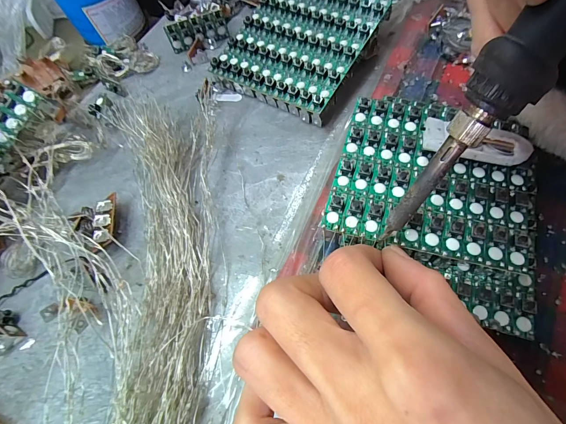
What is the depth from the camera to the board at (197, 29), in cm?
24.2
